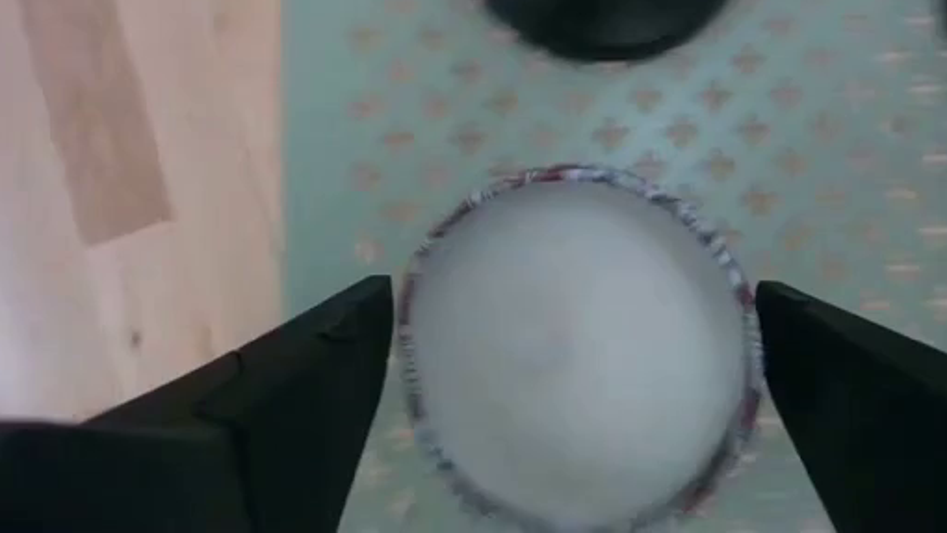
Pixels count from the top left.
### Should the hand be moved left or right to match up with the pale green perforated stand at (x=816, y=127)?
right

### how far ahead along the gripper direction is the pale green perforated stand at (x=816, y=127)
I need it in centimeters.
about 3.6 cm

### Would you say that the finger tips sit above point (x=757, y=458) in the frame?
yes

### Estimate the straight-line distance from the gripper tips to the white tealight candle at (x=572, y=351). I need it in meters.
about 0.018 m

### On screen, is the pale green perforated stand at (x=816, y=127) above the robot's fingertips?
yes

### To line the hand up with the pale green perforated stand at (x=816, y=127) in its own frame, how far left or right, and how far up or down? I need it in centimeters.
right: 5.6 cm; up: 2.4 cm

